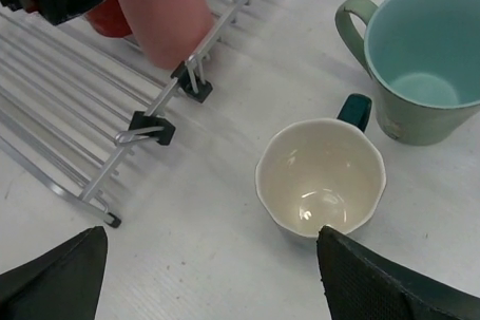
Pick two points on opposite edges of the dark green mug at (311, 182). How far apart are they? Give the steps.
Physical size ~ 8.2 cm
Edge pixels: (263, 206), (378, 150)
Size in pixels = sqrt((378 - 263)**2 + (206 - 150)**2) = 128 px
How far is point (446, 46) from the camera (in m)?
0.334
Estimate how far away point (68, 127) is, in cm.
48.1
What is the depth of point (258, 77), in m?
0.436
